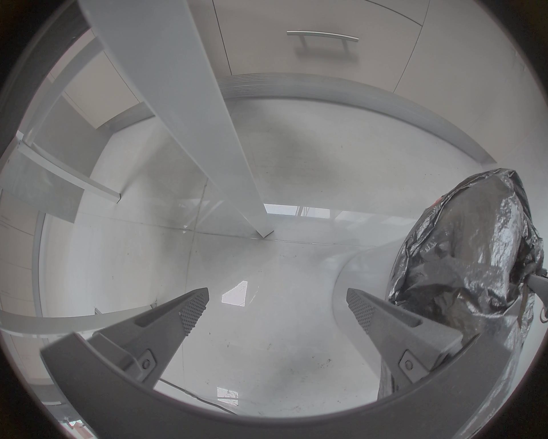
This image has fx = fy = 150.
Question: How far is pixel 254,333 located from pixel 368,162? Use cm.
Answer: Around 45.4 cm, point to point.

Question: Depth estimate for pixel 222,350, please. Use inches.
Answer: Close to 8.6 in.

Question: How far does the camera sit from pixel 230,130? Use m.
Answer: 0.066 m.

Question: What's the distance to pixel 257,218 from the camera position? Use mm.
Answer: The depth is 180 mm.

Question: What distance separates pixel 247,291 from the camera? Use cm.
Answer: The camera is 25.2 cm from pixel 247,291.

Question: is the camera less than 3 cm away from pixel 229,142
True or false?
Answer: False.

